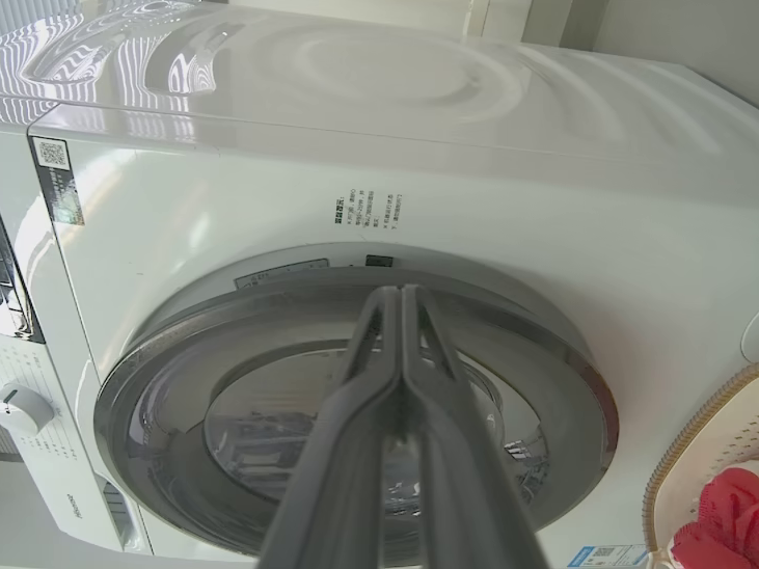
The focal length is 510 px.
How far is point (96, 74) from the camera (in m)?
0.449
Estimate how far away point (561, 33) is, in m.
1.049
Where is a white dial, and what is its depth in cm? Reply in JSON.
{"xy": [18, 408], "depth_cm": 50.1}
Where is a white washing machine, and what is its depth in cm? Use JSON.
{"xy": [180, 166], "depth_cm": 36.6}
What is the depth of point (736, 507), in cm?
44.0
